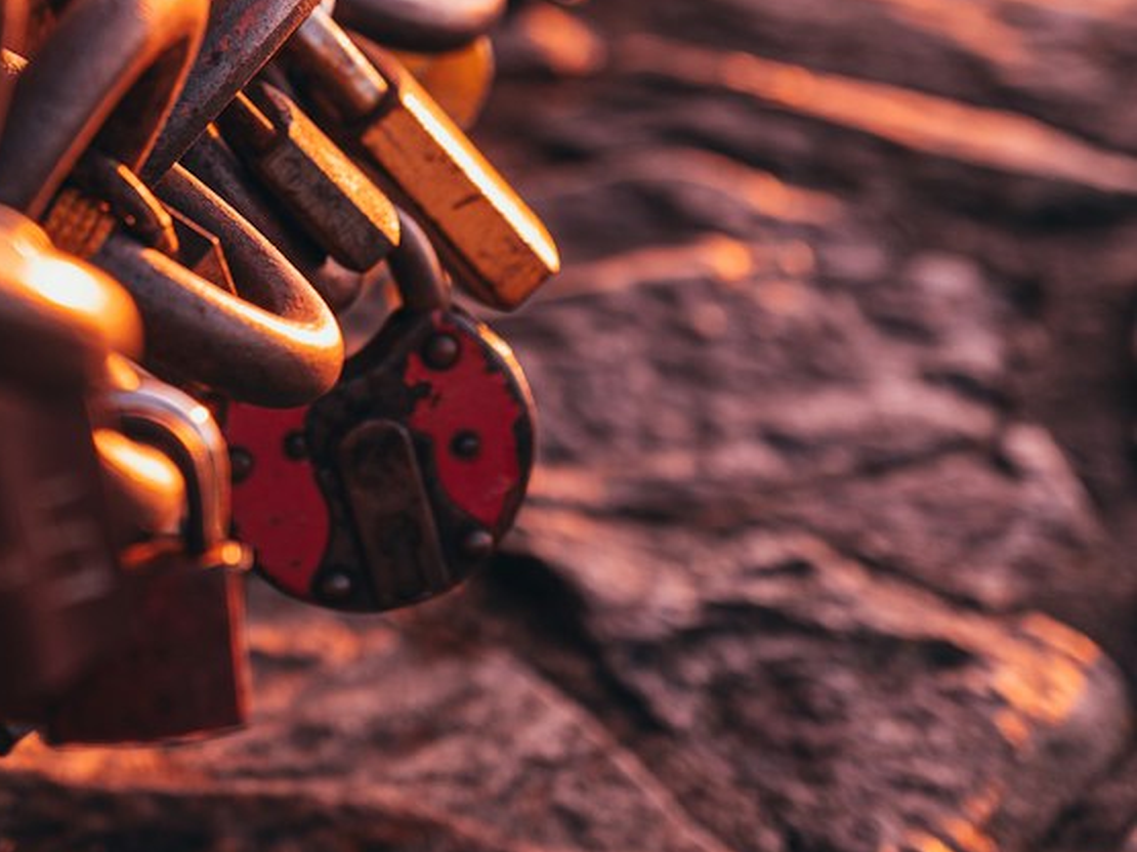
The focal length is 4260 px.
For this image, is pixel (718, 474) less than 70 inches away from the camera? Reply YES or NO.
YES
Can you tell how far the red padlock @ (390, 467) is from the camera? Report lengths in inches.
28.7 inches
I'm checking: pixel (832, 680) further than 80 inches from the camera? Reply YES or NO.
NO
